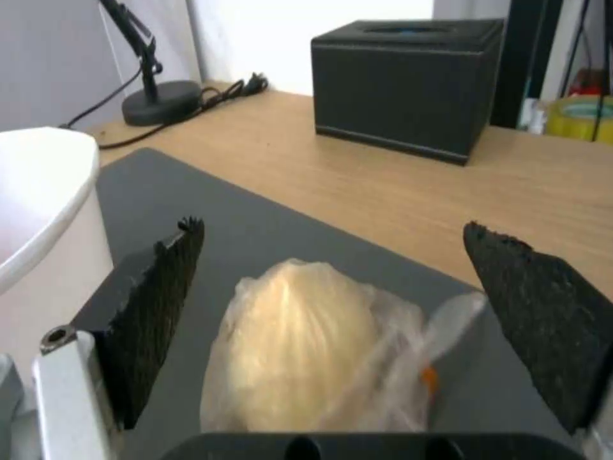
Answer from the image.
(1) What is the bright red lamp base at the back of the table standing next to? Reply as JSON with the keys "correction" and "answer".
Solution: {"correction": "The lamp base is black, not bright red.", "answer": "a black cable with a plug"}
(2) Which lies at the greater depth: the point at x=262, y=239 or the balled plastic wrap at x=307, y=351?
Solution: the point at x=262, y=239
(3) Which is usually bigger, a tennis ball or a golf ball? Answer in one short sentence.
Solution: A tennis ball is bigger than a golf ball.
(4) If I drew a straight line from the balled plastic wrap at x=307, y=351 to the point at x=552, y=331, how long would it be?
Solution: around 9.3 cm
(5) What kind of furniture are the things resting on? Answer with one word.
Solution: Table
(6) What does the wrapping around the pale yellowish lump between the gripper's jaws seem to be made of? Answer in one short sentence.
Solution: It seems to be made of thin, clear plastic.
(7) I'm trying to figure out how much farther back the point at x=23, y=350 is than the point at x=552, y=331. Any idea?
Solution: around 5.8 cm
